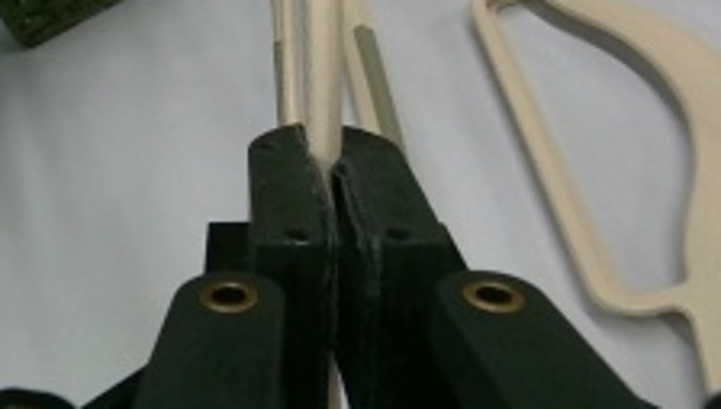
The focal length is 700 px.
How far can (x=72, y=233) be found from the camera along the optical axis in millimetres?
281

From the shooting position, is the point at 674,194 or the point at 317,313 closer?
the point at 317,313

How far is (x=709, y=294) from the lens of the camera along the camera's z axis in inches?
8.42

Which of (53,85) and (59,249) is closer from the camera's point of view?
(59,249)

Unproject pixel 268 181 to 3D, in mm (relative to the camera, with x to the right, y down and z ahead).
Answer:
(-12, -3, 93)

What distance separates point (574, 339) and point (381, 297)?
0.067 feet

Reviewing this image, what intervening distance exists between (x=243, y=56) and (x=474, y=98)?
0.112m

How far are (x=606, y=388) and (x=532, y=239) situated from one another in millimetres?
178

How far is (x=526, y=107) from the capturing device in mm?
264

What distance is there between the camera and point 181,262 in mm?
261

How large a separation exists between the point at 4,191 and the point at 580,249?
24.3 centimetres

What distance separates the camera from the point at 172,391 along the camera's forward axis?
5.9 centimetres

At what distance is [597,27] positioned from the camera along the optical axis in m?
0.284

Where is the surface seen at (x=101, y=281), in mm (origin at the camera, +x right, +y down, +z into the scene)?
(-101, 30, 263)

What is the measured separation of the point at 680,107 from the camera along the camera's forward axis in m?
0.257

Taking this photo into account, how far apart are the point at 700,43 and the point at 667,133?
0.042 m

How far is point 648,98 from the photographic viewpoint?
10.34 inches

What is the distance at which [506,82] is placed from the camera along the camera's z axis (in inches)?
10.70

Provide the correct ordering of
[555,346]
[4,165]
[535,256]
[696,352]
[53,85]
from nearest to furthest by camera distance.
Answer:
1. [555,346]
2. [696,352]
3. [535,256]
4. [4,165]
5. [53,85]

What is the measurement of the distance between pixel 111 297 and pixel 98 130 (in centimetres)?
9.5

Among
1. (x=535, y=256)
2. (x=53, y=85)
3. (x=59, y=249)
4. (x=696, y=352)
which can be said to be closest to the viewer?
(x=696, y=352)

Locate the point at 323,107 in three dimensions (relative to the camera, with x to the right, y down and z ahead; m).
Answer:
(-0.006, -0.014, 0.100)
